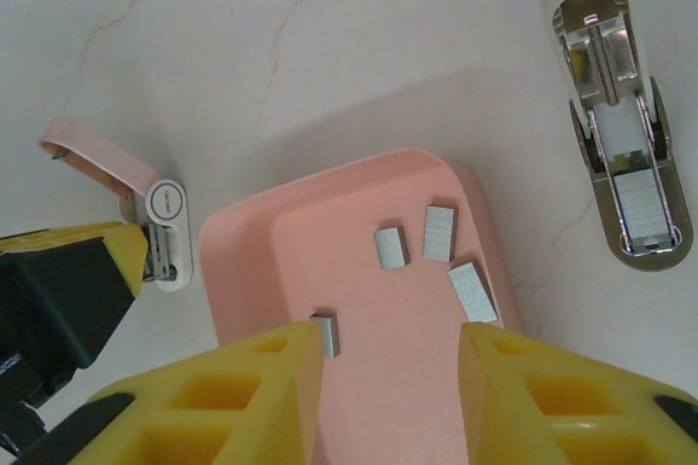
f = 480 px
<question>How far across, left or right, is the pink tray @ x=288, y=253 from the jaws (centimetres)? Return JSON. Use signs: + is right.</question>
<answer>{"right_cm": -5.2}</answer>
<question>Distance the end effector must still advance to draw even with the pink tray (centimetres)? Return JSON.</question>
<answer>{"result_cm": 13.1}</answer>
